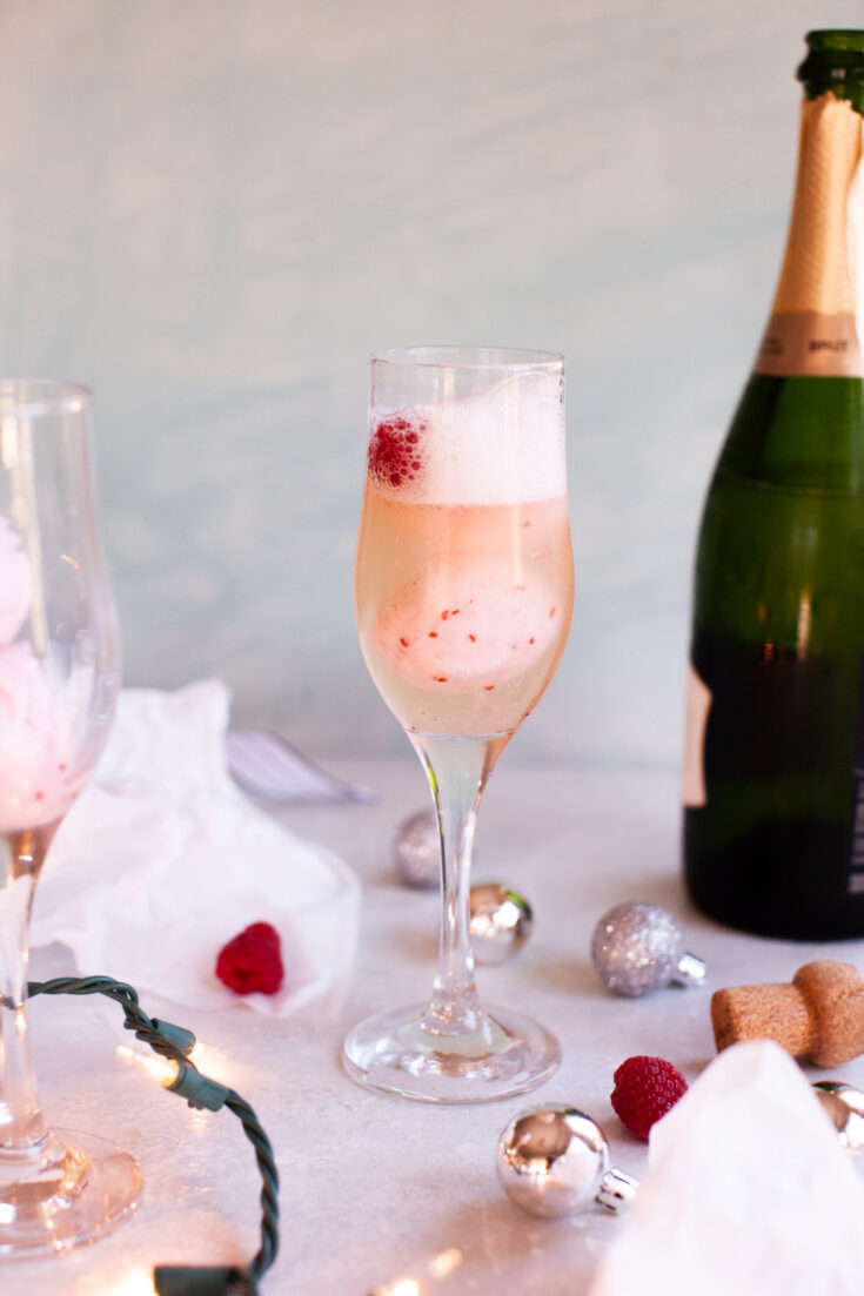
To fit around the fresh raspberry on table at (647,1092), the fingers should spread 2.0 cm.
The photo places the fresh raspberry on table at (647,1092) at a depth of 55.8 cm.
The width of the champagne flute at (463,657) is 5.2 cm.
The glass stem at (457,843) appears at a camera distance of 61.7 cm.
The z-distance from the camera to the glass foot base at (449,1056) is 60.6 cm.
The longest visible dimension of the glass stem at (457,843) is 8.5 cm.
